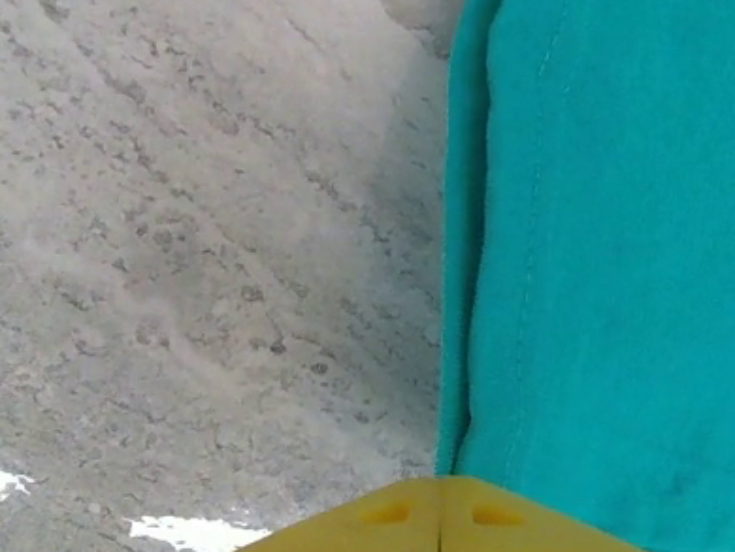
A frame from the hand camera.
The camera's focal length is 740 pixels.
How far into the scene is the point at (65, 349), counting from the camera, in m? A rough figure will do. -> 0.12 meters.
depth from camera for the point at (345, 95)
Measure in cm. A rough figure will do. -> 12 centimeters.
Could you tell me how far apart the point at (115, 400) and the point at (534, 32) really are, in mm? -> 93 millimeters.
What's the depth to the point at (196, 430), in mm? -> 128 millimeters.
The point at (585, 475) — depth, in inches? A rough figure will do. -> 6 inches.
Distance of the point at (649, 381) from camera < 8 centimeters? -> Nope.
